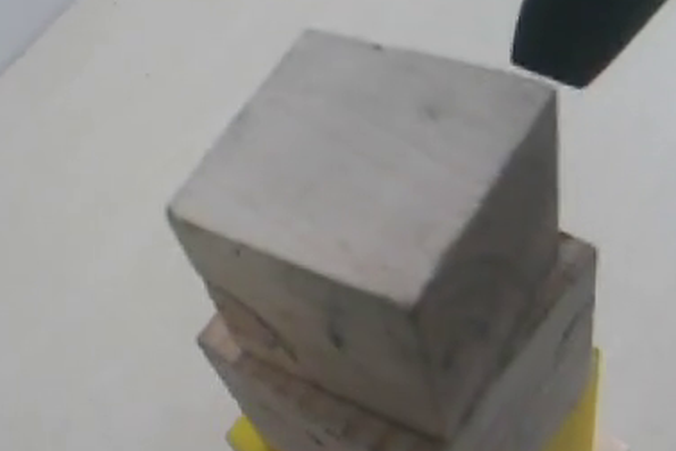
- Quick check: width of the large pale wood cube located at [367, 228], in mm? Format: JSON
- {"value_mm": 51}
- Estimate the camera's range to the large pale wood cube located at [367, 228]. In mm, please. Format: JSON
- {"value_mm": 109}
